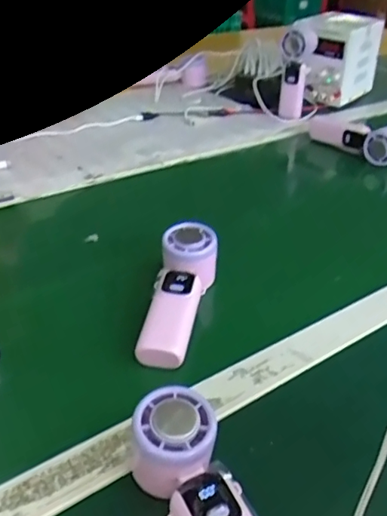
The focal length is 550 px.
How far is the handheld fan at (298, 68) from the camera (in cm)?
106.5
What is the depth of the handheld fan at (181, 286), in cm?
53.4
